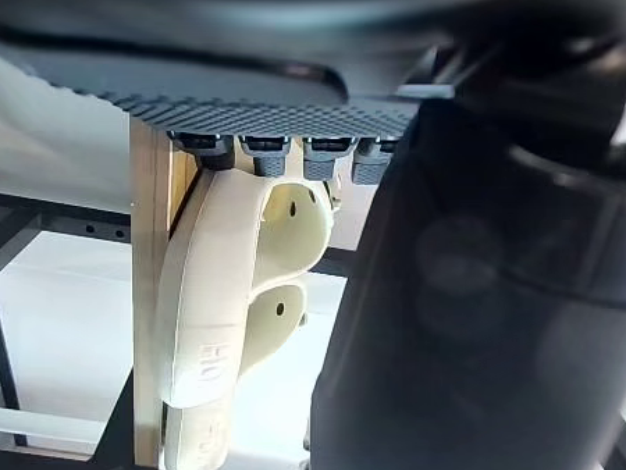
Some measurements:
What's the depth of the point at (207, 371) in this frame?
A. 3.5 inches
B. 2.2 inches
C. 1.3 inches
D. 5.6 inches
D.
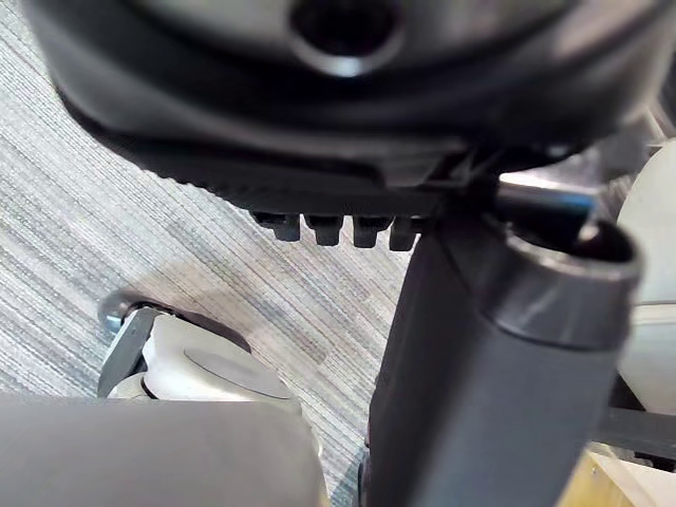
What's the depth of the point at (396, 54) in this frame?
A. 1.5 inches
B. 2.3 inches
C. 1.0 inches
A.
